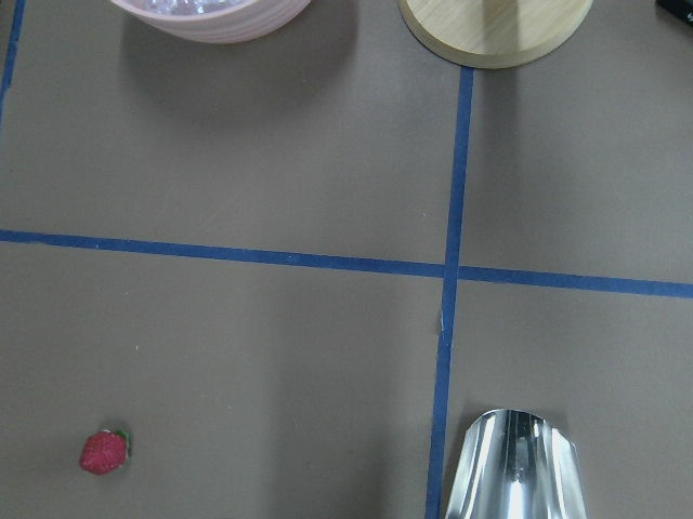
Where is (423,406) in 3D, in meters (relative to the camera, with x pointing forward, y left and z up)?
(0.363, -0.055, -0.108)

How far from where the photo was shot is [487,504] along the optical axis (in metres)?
0.332

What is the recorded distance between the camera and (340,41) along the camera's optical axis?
0.400 m

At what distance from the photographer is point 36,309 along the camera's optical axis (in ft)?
1.369

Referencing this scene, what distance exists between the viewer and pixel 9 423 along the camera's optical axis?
411 mm

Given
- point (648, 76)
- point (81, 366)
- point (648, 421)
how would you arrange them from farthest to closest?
point (81, 366) > point (648, 76) > point (648, 421)

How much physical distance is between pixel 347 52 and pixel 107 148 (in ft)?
0.706

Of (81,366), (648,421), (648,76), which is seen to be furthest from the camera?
(81,366)

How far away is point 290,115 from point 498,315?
22.3 cm

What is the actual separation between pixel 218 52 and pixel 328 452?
0.332 m

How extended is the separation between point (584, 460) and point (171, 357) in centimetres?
31.3

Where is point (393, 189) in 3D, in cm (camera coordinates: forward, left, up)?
(38.2, -3.5, 5.2)

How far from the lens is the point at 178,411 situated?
0.390 m

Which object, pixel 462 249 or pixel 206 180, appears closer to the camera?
pixel 462 249

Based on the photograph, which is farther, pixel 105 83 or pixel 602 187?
pixel 105 83

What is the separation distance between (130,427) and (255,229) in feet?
0.606

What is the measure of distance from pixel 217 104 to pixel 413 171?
17.1cm

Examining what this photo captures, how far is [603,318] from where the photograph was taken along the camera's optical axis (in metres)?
0.351

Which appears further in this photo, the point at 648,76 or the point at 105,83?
the point at 105,83

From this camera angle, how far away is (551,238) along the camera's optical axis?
36.2 cm

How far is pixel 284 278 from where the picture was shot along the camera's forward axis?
0.388 meters

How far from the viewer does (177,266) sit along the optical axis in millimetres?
402

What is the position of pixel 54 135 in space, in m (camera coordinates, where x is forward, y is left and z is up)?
(0.431, 0.253, 0.106)
